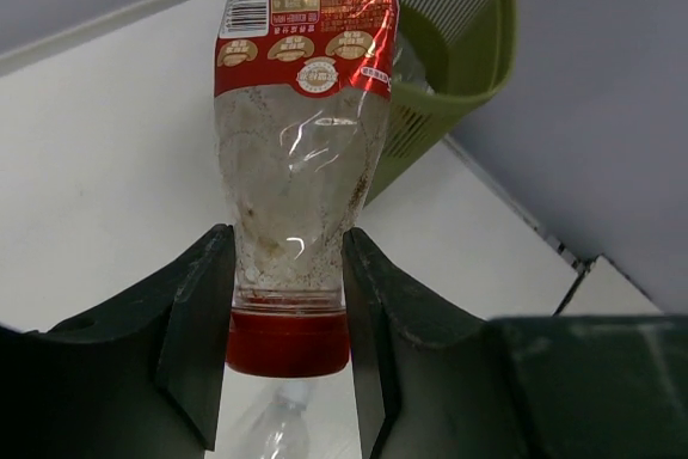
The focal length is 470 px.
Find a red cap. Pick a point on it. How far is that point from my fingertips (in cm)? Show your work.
Where the fingertips would meet: pixel (290, 230), depth ≈ 14.9 cm
Red cap: pixel (270, 346), depth ≈ 12.8 cm
Forward = object depth − fingertip depth = 12.8 − 14.9 = -2.1 cm
Right of the fingertips ≈ -0.5 cm
Down from the fingertips ≈ 3.0 cm
Total distance = √(forward² + right² + down²) = √((-2.1)² + (-0.5)² + 3.0²) = 3.7 cm
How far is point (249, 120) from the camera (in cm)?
14.3
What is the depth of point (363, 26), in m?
0.145
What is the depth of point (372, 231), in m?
0.625
